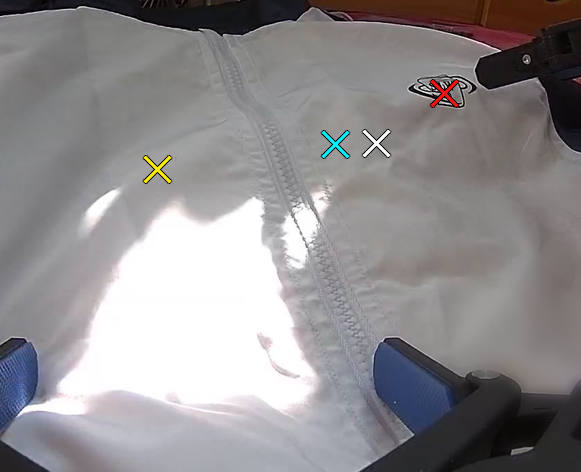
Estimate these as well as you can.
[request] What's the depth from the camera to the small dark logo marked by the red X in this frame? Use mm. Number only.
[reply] 269
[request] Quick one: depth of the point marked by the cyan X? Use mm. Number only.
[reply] 229
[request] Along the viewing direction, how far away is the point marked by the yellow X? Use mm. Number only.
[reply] 205
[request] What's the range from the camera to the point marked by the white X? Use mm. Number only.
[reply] 231
